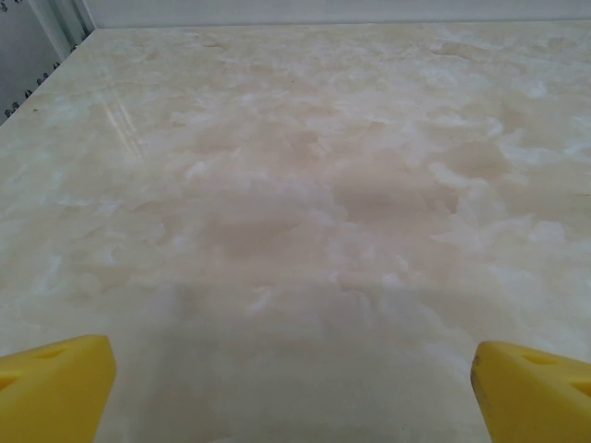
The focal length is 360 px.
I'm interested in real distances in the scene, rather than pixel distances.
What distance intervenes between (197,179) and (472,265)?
0.17m

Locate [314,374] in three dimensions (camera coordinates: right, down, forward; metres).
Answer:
(0.011, 0.063, 0.152)

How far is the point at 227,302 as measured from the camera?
0.18 m

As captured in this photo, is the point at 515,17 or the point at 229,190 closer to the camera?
the point at 229,190

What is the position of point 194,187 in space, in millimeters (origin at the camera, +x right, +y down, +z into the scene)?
(-60, -23, 228)

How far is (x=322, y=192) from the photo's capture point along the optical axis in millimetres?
218

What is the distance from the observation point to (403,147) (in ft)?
0.79

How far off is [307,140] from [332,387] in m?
0.16

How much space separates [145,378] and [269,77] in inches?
9.77

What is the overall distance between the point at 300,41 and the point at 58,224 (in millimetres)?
263

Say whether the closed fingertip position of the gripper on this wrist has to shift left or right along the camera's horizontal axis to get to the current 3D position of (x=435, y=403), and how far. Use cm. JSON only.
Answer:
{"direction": "right", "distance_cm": 5.7}

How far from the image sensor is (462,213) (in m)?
0.20

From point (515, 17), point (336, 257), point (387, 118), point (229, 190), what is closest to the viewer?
point (336, 257)

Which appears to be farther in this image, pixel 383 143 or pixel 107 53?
pixel 107 53

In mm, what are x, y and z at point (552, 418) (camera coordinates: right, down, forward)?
(49, 36, 66)

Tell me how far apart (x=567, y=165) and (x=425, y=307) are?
0.459 feet

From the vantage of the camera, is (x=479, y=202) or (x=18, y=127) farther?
(x=18, y=127)

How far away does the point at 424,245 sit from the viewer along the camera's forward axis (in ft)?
0.62

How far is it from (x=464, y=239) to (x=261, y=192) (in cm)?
11.7

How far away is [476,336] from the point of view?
0.16m

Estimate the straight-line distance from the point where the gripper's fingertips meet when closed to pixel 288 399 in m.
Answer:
0.06

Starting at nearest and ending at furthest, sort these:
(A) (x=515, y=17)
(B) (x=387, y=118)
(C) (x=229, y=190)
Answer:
(C) (x=229, y=190) → (B) (x=387, y=118) → (A) (x=515, y=17)

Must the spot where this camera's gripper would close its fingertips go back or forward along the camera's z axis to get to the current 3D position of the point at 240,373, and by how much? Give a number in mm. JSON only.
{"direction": "forward", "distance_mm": 61}

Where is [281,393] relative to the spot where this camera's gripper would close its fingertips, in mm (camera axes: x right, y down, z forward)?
(-4, 35, 54)

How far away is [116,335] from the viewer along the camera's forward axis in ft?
0.55

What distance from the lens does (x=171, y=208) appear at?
0.718 ft

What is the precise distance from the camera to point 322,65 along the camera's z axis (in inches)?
12.37
